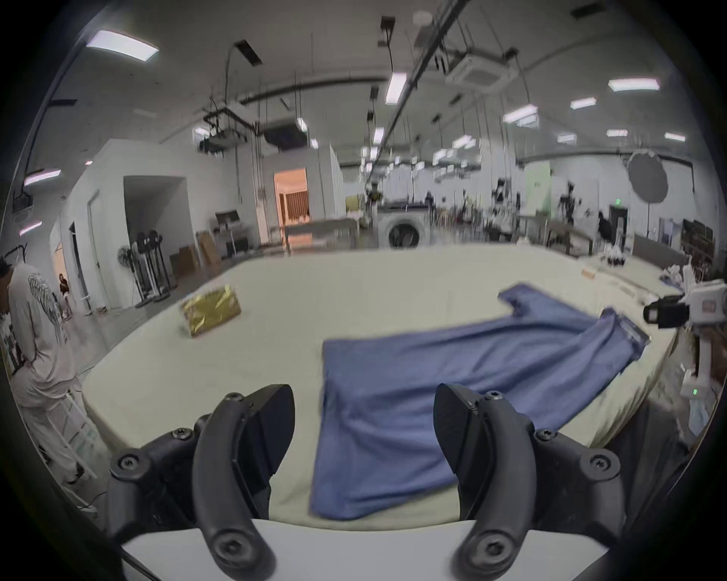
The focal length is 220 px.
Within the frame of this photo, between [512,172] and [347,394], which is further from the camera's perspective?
[512,172]

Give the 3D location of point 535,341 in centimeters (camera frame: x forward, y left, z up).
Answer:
(33.1, -34.1, -10.1)

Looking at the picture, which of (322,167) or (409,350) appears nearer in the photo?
(409,350)

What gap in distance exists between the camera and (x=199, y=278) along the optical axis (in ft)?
11.180

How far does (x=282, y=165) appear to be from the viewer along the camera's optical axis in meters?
5.993

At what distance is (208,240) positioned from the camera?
449.2cm

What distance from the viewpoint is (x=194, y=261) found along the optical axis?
13.452 feet

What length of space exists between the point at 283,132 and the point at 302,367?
6.577 meters

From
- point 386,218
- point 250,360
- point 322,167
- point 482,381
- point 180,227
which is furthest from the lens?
point 322,167

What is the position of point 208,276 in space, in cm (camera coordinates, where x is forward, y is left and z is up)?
(351.6, 307.9, 28.9)

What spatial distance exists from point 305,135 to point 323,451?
7.446m

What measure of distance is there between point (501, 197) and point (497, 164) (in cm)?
271.1

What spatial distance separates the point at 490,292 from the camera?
560 mm

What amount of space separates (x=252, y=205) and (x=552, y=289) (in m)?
7.182

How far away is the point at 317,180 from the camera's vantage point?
636.9cm

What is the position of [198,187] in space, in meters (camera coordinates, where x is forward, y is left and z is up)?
(4.034, 4.294, 2.699)

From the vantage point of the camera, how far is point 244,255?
519.0 centimetres

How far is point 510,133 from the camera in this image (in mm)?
5012

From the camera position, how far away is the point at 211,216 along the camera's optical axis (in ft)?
15.387

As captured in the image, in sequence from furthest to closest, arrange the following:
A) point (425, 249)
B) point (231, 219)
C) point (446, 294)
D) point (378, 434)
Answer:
point (231, 219) > point (425, 249) > point (446, 294) > point (378, 434)

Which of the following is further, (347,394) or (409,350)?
(409,350)

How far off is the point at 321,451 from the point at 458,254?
104.1cm

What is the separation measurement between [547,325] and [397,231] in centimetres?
210.0
